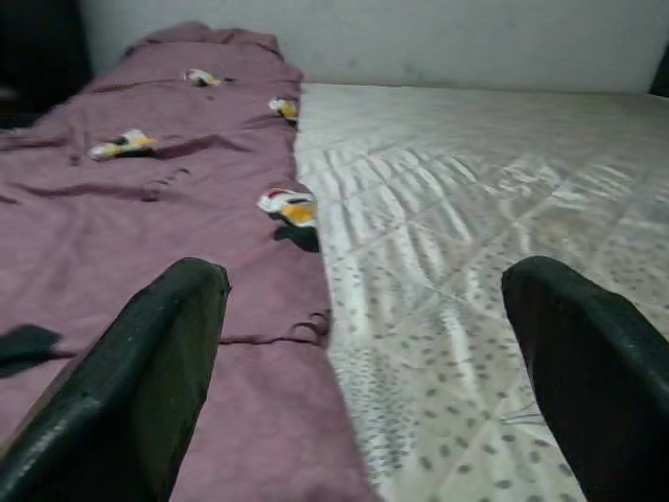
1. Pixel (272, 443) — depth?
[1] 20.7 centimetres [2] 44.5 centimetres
1
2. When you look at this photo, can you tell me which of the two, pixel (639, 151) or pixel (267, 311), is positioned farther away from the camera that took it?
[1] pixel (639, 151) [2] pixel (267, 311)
1
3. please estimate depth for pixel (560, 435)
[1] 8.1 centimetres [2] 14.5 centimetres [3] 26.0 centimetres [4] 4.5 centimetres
1
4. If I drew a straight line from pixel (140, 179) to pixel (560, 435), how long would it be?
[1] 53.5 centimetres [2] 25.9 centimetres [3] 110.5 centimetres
1
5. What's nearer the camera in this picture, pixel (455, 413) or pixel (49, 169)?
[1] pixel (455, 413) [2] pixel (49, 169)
1
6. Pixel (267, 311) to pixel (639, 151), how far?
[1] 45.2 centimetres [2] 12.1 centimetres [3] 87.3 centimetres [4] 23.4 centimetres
3
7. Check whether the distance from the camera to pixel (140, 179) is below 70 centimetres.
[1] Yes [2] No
1
